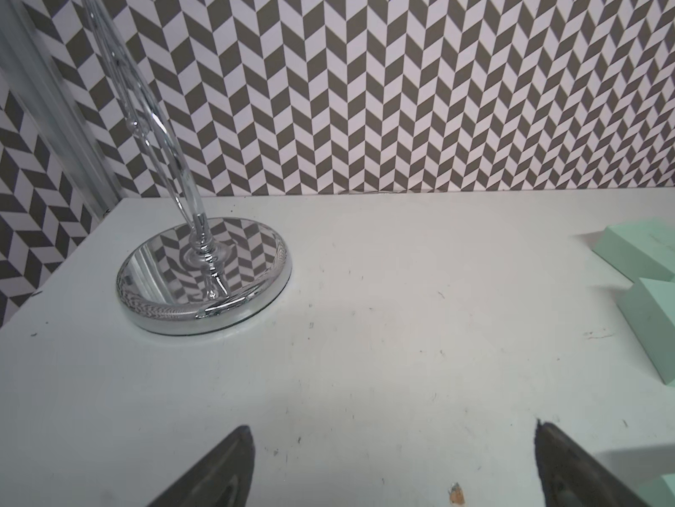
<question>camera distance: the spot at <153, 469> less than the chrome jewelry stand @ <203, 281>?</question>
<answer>yes</answer>
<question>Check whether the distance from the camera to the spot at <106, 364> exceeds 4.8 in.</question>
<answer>yes</answer>
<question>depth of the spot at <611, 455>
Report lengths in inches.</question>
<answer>~6.5 in</answer>
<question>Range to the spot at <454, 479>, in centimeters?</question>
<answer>~16.1 cm</answer>
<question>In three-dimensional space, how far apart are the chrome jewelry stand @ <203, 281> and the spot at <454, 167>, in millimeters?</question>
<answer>~411 mm</answer>
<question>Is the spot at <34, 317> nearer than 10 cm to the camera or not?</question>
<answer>no</answer>
